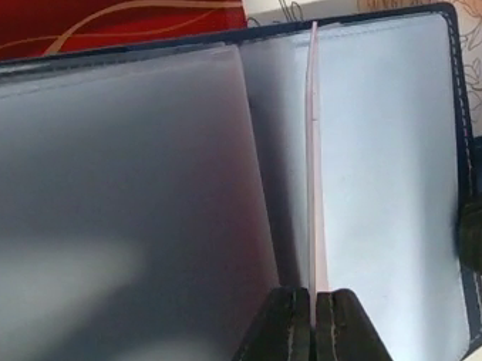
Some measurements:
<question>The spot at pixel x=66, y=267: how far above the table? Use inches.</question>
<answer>It's 0.7 inches up.</answer>
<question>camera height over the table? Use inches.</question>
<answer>It's 4.4 inches up.</answer>
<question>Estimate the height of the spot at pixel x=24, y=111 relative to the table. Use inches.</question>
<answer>It's 0.7 inches up.</answer>
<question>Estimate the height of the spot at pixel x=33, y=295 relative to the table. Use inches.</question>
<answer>It's 0.7 inches up.</answer>
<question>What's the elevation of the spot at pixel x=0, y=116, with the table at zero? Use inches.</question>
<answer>It's 0.7 inches up.</answer>
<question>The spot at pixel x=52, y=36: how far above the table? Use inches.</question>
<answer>Its height is 0.0 inches.</answer>
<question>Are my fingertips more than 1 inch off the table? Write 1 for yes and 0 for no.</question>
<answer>1</answer>
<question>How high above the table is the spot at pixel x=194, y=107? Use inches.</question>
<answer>Its height is 0.7 inches.</answer>
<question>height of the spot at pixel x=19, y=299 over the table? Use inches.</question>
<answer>Its height is 0.7 inches.</answer>
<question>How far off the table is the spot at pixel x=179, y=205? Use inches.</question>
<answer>Its height is 0.7 inches.</answer>
